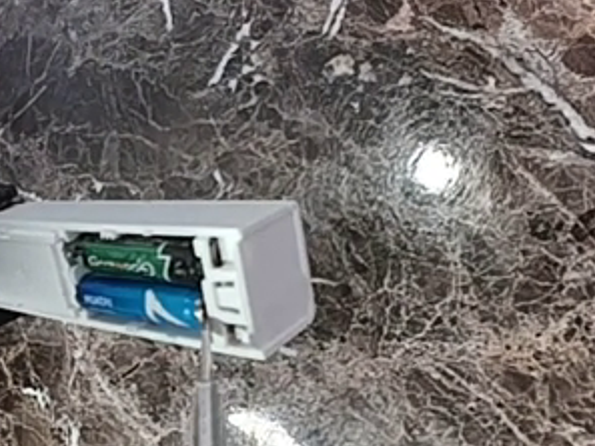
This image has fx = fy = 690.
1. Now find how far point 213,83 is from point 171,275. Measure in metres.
roughly 0.223 metres
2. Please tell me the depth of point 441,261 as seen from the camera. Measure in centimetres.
roughly 26.6 centimetres
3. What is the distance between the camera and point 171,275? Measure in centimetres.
roughly 14.8 centimetres
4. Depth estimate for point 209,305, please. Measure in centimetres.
roughly 14.4 centimetres
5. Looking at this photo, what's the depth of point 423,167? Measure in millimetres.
roughly 278 millimetres
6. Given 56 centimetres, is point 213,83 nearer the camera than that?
yes
